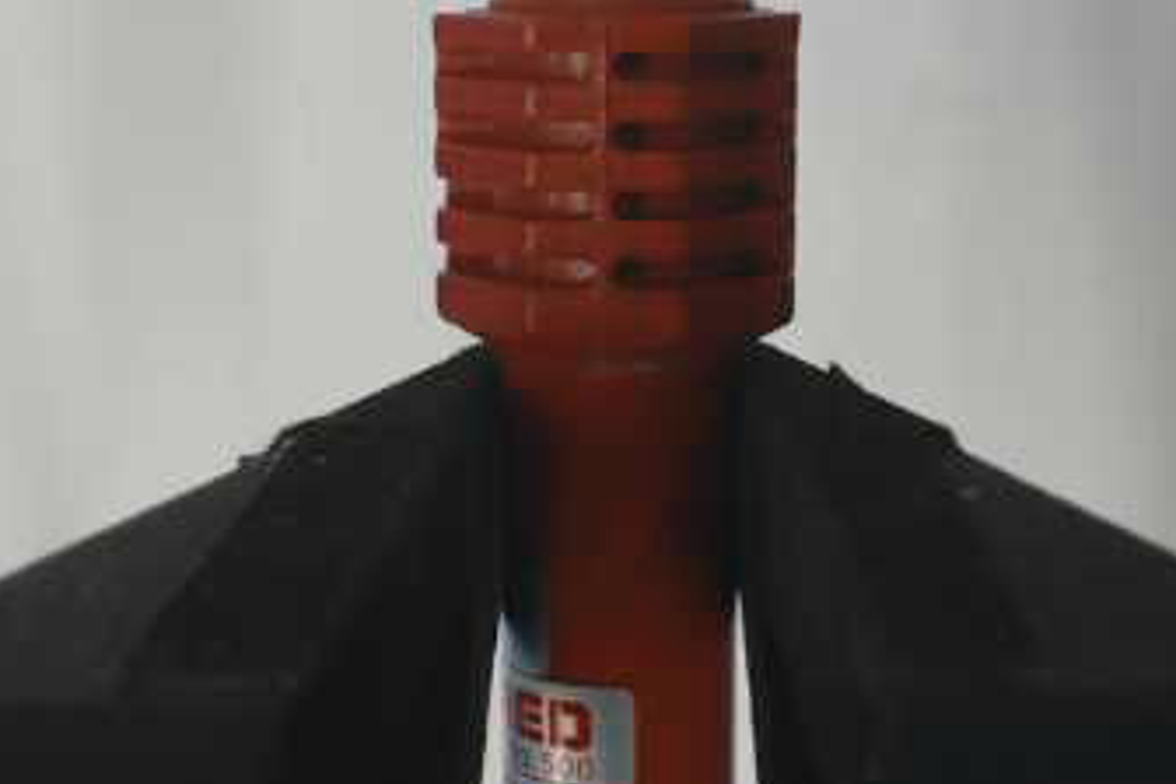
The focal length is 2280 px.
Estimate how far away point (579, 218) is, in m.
0.146
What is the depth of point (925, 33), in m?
0.242
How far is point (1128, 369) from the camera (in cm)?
26.3
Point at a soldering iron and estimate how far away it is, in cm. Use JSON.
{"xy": [607, 491], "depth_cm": 14.9}
